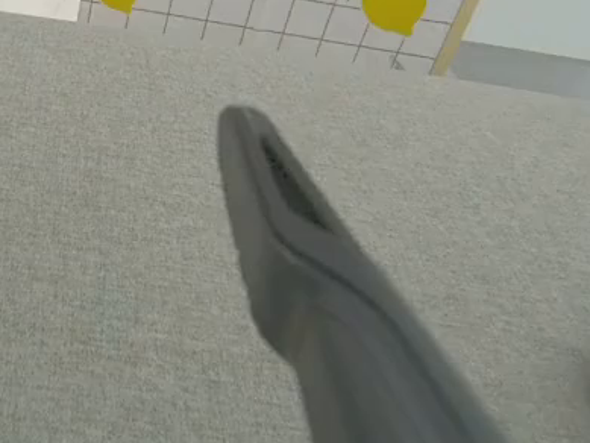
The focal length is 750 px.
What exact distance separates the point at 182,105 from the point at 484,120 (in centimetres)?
16.3

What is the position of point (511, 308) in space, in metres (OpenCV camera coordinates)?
(0.074, 0.029, 0.316)

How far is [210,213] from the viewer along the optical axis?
0.301 m

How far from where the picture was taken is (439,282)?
0.313 meters

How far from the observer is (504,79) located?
131.2 centimetres

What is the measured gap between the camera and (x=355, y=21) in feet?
3.237

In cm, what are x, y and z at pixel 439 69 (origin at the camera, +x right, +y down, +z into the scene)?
(17.8, -19.7, 104.0)

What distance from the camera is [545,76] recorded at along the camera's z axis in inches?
51.61

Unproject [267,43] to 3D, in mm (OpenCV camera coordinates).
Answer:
(-30, -226, 974)

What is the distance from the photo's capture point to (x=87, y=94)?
34.0 centimetres

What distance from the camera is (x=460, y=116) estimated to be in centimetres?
42.8

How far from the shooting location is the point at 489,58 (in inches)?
50.47

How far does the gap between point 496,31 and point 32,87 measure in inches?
40.75

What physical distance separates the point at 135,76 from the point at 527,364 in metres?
0.203

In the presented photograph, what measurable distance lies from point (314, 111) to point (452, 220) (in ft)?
0.279

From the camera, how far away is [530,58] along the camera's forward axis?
4.243ft
